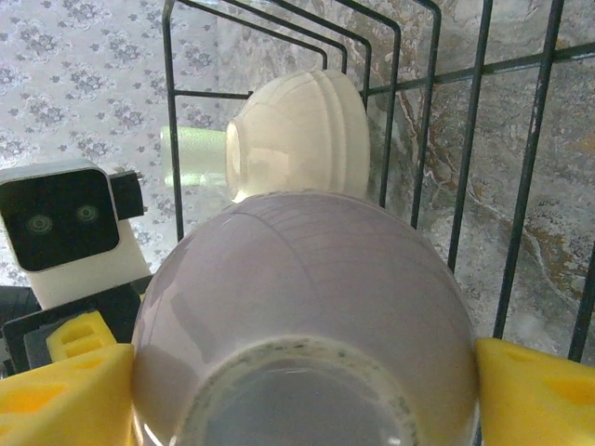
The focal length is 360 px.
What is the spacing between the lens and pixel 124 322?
0.168 metres

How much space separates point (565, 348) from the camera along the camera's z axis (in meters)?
0.134

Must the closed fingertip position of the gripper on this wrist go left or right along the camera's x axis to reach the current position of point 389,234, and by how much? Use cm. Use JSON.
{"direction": "right", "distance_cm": 2.0}

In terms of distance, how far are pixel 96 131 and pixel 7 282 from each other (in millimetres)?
310

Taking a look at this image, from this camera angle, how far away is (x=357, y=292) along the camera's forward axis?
2.89 inches

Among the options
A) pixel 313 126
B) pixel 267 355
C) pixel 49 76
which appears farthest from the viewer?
pixel 49 76

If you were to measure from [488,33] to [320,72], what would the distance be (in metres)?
0.095

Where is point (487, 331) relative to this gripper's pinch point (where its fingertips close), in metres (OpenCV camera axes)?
(0.086, 0.014, 0.073)

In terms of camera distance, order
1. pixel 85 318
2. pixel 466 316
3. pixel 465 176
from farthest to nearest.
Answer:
pixel 465 176
pixel 85 318
pixel 466 316

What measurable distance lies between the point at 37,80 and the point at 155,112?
0.190 m

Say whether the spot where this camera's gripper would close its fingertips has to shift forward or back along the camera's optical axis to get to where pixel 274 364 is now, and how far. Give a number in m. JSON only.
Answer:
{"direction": "back", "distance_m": 0.026}

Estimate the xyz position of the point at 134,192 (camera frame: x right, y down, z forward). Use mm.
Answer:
(-80, -15, 176)

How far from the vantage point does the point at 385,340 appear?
0.228 feet

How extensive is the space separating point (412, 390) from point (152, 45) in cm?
75.3

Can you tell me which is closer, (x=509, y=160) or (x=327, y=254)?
(x=327, y=254)

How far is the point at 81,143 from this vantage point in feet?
2.136

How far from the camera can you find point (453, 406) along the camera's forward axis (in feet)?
0.245

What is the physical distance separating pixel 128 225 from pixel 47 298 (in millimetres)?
47

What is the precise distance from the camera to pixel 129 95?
0.665 m

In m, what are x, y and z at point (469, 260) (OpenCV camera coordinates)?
(0.082, 0.018, 0.173)

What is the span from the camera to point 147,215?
0.720 metres

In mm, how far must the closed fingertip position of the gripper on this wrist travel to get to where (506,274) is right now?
105

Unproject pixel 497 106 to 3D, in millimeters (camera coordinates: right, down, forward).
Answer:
(85, -50, 153)

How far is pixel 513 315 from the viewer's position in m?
0.153

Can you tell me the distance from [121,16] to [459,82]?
2.216ft

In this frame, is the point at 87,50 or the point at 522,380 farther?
the point at 87,50
